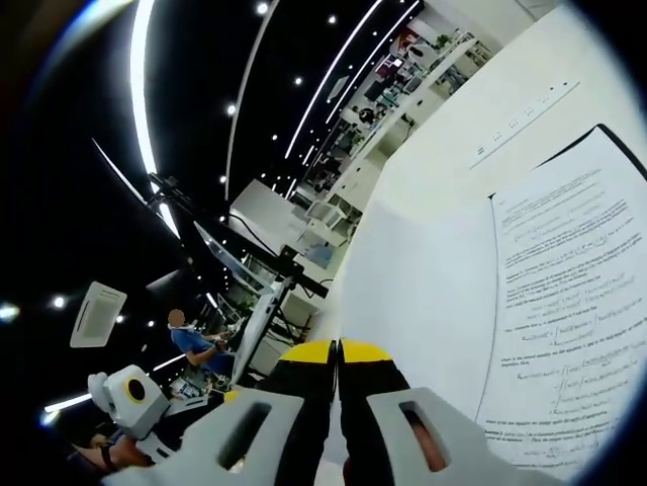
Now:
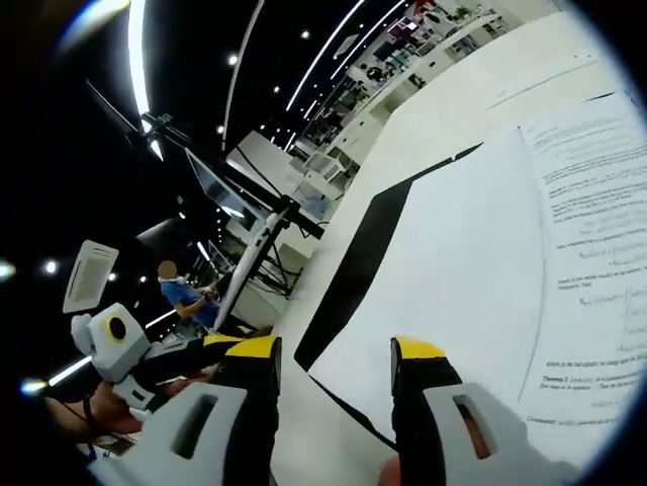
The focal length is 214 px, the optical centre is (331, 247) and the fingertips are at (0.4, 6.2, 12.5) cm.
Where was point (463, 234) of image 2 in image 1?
[434, 308]
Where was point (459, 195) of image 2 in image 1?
[435, 269]
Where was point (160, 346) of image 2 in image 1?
[180, 403]
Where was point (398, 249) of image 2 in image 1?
[381, 313]
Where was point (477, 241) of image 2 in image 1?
[444, 316]
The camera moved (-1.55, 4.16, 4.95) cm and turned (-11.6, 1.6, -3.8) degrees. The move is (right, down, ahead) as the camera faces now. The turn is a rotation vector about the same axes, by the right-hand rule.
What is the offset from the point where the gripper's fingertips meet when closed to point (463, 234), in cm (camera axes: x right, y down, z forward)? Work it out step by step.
Match in image 1: (434, 308)
Lens distortion: too large to triangulate
Depth ≈ 16.0 cm
Right of the camera ≈ 11.4 cm
Down from the camera ≈ -1.2 cm
Offset = (right, down, depth) − fingertips = (11.4, -1.2, 16.0) − (0.4, 6.2, 12.5) = (11.0, -7.4, 3.5) cm
If I closed now, would that point be between the fingertips? no
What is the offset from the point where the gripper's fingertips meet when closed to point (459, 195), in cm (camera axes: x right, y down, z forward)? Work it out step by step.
Match in image 1: (435, 269)
Lens distortion: too large to triangulate
Depth ≈ 19.0 cm
Right of the camera ≈ 13.3 cm
Down from the camera ≈ -5.4 cm
Offset = (right, down, depth) − fingertips = (13.3, -5.4, 19.0) − (0.4, 6.2, 12.5) = (12.9, -11.6, 6.5) cm
If I closed now, would that point be between the fingertips? no
